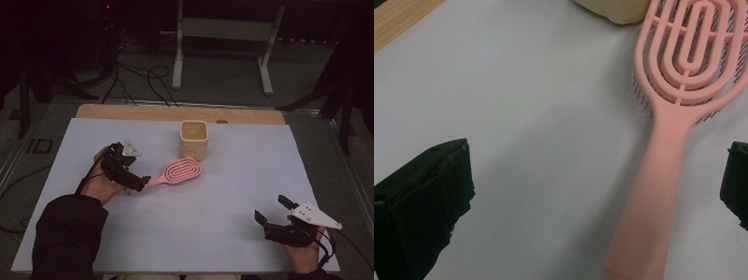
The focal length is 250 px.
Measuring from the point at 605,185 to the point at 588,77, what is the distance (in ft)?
0.29

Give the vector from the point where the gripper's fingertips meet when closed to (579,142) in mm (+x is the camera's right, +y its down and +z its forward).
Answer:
(-2, -6, 68)

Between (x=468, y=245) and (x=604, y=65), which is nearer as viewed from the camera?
(x=468, y=245)

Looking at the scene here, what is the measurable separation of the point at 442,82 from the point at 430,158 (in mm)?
172

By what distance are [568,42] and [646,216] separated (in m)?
0.16

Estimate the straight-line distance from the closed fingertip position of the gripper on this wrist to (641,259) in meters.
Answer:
0.05

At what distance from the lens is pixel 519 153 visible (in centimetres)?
18.6

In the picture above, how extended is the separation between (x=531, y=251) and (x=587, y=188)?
2.07 inches

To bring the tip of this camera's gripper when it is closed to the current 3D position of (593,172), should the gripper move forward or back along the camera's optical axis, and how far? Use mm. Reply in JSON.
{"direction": "forward", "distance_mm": 58}

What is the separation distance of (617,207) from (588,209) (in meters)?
0.02

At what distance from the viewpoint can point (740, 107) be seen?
17.0 centimetres

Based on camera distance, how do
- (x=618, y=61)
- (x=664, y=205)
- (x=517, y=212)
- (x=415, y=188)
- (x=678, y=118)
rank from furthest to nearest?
1. (x=618, y=61)
2. (x=517, y=212)
3. (x=678, y=118)
4. (x=664, y=205)
5. (x=415, y=188)

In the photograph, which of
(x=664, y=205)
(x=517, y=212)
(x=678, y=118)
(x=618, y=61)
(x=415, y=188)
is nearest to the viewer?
(x=415, y=188)

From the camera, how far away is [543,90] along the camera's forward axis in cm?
20.3

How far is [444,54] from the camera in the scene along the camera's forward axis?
23.7 centimetres

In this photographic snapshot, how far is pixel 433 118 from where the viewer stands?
211mm

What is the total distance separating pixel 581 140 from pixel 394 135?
0.15 m

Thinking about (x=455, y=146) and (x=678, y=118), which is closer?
(x=455, y=146)

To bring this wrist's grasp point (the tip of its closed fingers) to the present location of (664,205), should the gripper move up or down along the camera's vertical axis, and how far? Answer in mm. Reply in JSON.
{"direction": "down", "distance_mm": 27}

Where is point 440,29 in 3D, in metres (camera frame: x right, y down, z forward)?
(-0.117, -0.107, 0.251)

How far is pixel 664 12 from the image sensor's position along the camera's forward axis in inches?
6.60

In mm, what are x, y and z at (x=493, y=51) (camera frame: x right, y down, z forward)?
(-59, -78, 228)

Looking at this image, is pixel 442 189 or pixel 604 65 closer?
pixel 442 189

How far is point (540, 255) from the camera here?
0.514ft

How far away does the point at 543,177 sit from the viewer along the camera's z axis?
17.5 cm

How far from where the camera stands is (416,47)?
0.25 metres

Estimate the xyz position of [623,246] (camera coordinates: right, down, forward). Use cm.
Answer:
(3.0, 5.2, 12.1)
